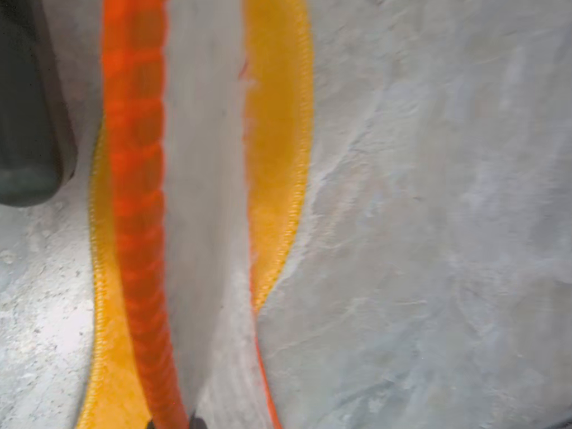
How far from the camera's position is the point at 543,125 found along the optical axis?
0.187 meters

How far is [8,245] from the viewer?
10.9 centimetres

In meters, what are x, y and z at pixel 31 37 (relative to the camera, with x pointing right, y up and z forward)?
(-0.065, 0.043, 0.083)

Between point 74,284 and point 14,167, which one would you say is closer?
point 14,167

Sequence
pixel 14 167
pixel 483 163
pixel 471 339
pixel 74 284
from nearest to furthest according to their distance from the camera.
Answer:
pixel 14 167 < pixel 74 284 < pixel 483 163 < pixel 471 339

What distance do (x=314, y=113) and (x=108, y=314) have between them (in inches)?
4.06

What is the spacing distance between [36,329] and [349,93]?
0.464ft

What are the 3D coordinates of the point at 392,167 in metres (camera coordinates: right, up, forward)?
(0.038, 0.017, 0.164)

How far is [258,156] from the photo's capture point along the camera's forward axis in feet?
0.452

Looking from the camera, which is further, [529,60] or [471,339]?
[471,339]

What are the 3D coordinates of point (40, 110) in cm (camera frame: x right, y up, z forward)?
(-6.2, 2.5, 8.3)

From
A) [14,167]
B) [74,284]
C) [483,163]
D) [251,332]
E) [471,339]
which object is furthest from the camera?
[471,339]

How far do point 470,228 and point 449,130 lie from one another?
0.045 metres

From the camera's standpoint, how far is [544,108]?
18.4cm

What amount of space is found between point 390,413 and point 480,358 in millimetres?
52

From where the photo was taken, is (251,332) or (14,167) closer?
(14,167)

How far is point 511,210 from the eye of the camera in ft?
0.643

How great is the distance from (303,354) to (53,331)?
10.8 cm

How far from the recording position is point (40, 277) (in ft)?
0.382

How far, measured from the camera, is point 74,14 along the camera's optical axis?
9.9 centimetres

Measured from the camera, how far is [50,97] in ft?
0.291

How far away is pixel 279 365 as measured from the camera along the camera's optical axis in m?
0.173

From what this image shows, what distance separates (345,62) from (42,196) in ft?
0.359
